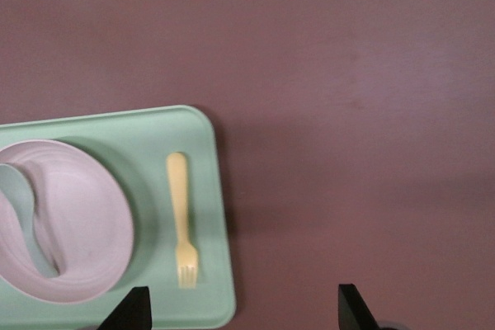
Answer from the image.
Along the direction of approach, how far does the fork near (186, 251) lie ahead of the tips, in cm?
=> Approximately 20.4 cm.
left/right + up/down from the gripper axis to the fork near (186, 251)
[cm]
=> Left by 8.1 cm, down by 5.4 cm.
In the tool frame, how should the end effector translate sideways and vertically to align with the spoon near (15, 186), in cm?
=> Left by 27.6 cm, up by 2.1 cm.
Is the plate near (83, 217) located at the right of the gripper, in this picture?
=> No.
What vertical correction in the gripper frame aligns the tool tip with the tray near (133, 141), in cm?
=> Up by 7.3 cm.
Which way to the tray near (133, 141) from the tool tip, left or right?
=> Left.
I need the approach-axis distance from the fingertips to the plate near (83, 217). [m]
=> Approximately 0.218 m.
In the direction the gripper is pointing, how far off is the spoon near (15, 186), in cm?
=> Approximately 20.6 cm.
